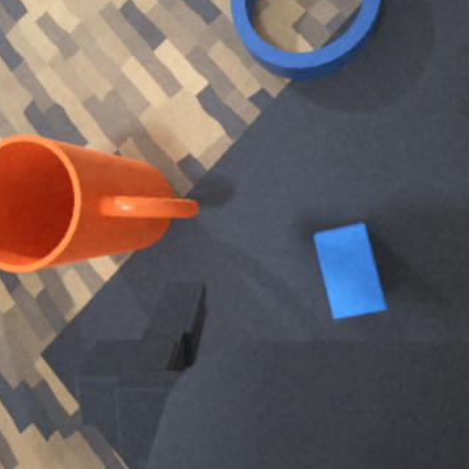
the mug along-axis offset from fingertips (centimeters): 11
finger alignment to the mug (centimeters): 16 left; 0 up
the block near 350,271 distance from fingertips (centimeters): 9
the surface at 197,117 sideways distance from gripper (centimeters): 7 left
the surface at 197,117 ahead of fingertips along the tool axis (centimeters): 17
